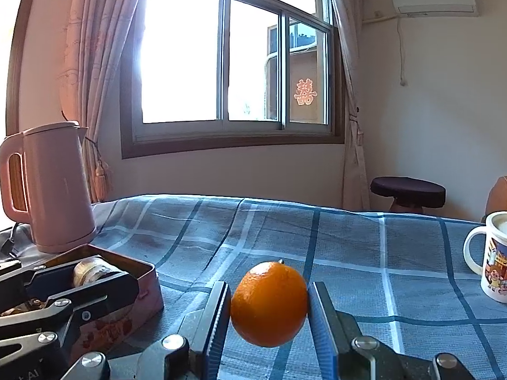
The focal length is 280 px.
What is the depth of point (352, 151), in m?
2.318
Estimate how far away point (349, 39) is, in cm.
190.1
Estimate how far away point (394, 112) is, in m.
2.194
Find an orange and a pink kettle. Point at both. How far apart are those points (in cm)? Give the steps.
Orange: at (269, 302), depth: about 11.0 cm
Pink kettle: at (59, 215), depth: about 39.4 cm
Offset in the image plane: about 37.3 cm
Depth offset = 39.4 - 11.0 = 28.4 cm
Straight-line distance = sqrt(offset in the image plane^2 + depth offset^2) = sqrt(37.3^2 + 28.4^2) = 46.9 cm
